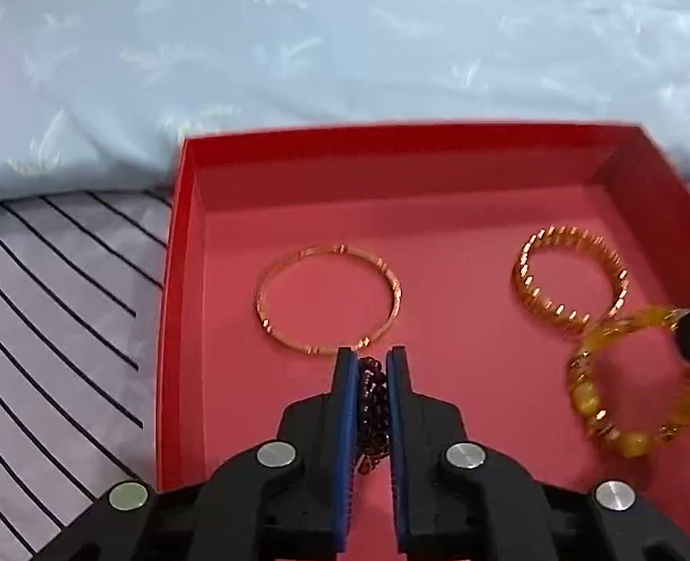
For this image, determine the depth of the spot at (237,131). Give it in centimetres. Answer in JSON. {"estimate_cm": 21.6}
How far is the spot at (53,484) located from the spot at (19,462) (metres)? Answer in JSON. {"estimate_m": 0.020}
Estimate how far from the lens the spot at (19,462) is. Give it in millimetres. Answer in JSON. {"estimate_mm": 158}
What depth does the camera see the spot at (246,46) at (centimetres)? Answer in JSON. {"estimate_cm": 26.2}
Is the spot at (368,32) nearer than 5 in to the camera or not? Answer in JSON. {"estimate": false}
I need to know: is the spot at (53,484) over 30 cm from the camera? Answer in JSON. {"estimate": false}
